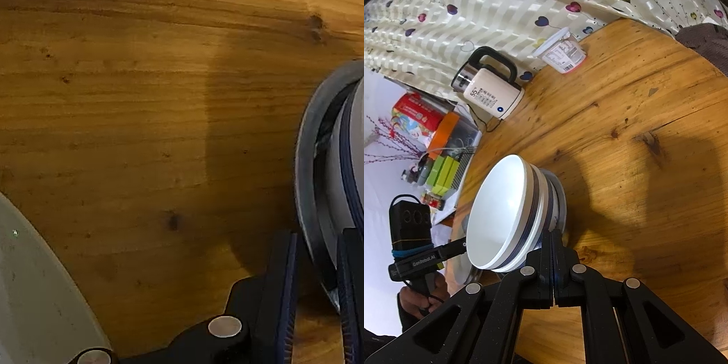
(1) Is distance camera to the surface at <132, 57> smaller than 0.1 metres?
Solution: no
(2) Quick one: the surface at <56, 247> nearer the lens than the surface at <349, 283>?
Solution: no
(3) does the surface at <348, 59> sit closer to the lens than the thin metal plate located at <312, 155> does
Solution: no
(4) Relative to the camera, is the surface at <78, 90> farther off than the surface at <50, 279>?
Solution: yes
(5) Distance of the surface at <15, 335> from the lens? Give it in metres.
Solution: 0.096 metres
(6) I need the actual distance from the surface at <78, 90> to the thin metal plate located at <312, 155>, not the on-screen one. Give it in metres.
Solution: 0.087 metres
